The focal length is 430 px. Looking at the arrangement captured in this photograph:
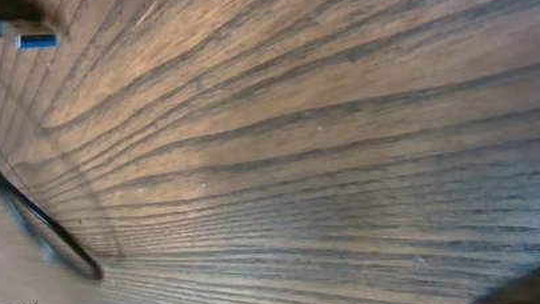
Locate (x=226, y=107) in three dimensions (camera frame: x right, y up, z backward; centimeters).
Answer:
(-1.1, 1.1, -10.9)

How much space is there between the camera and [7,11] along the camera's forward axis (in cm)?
14.0

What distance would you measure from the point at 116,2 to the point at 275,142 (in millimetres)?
56

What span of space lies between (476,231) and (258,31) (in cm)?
5.8

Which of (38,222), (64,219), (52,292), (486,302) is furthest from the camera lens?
(52,292)

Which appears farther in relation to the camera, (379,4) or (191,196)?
(191,196)

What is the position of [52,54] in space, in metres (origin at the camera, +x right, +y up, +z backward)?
(-0.076, 0.034, -0.149)

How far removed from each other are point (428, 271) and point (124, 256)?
162 mm

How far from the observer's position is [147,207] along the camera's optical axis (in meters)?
0.168

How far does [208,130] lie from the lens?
11.8 cm

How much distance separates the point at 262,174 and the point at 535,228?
0.202 feet

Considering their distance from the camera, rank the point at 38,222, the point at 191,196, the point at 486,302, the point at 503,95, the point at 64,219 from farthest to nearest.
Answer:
the point at 38,222 > the point at 64,219 > the point at 191,196 > the point at 486,302 > the point at 503,95

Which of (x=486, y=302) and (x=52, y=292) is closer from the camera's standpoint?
(x=486, y=302)

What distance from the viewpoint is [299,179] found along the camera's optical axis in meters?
0.106

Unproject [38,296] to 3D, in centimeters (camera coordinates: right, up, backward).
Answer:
(-27.1, -16.8, -48.1)

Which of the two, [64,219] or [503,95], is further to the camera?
[64,219]

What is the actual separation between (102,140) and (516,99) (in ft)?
0.452

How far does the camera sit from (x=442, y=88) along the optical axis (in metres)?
0.074

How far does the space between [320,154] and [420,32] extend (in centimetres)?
3.5

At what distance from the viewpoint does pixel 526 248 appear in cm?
7.9

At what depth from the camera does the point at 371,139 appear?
0.287 feet

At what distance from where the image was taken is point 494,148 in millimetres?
74

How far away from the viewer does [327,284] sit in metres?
0.122
